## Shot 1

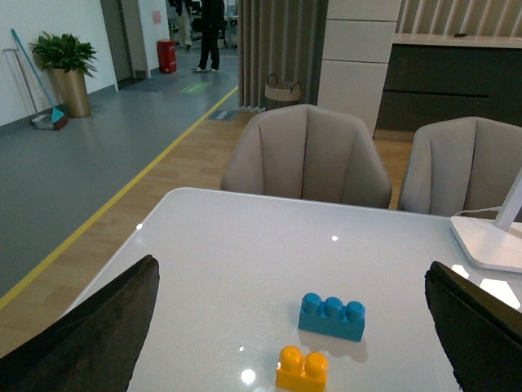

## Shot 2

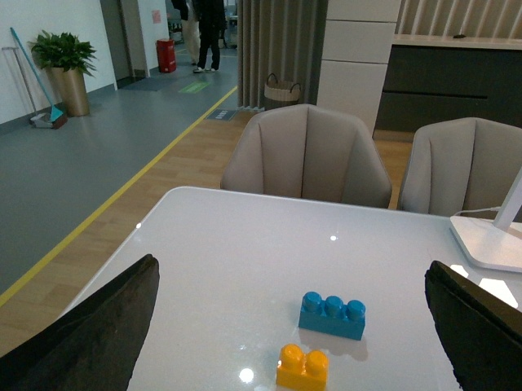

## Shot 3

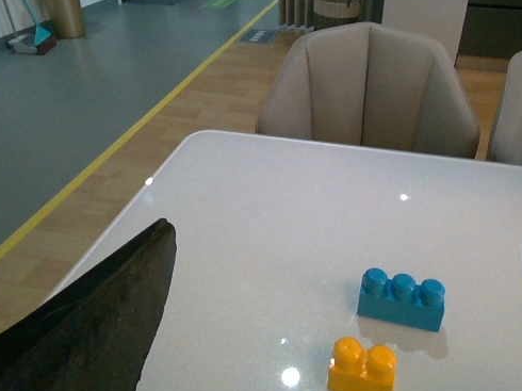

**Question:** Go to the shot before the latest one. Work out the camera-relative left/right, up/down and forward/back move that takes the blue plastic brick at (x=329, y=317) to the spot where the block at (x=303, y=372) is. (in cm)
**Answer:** 4.6 cm left, 4.0 cm down and 7.5 cm back

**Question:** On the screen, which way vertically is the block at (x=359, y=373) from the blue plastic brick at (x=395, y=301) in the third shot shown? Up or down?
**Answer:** Down

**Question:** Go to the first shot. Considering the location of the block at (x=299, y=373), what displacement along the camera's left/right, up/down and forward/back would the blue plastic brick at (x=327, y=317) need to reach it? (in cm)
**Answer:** 4.9 cm left, 4.0 cm down and 7.6 cm back

